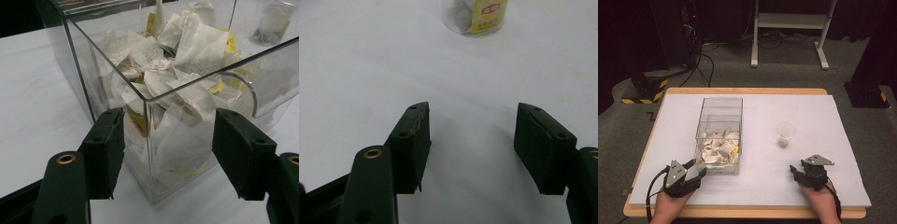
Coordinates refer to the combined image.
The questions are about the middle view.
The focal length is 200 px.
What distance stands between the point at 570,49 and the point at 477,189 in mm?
120

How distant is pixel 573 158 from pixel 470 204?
5.2cm

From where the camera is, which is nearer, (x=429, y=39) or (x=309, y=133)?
(x=309, y=133)

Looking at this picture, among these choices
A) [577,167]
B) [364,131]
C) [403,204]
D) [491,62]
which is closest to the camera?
[577,167]

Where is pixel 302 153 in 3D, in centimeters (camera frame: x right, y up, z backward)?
(-8.1, -2.3, -11.5)

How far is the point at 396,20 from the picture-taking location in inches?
6.69

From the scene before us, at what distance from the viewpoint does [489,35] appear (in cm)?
15.4

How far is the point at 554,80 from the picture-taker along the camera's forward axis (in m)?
0.129

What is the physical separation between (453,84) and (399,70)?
0.040m

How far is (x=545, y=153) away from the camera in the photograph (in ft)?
0.227

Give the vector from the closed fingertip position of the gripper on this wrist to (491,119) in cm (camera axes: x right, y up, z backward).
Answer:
(1.2, 0.2, -0.6)

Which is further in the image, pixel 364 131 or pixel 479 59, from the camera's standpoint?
pixel 479 59

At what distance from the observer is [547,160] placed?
0.068 meters

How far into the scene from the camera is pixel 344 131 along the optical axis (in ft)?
0.395

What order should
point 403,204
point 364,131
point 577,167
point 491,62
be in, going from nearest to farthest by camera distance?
point 577,167 → point 403,204 → point 364,131 → point 491,62

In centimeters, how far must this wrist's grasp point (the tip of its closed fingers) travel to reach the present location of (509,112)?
2.5

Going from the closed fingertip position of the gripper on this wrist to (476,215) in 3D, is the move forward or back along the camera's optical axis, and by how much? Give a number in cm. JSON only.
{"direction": "back", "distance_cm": 1.9}

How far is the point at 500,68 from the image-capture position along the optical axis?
13.7 cm

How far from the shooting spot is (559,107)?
0.119m

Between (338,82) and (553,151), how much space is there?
0.445 feet

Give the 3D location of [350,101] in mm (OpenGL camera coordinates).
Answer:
(-62, 7, -131)

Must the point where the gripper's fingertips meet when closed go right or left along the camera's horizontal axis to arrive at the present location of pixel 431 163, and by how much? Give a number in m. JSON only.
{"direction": "left", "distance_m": 0.022}

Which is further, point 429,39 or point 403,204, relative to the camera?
point 429,39

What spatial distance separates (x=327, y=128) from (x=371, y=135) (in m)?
0.028

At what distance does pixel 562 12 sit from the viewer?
0.164m

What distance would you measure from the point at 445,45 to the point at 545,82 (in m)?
0.076

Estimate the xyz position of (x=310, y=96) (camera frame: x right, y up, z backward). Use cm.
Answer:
(-8.9, 1.0, -13.5)
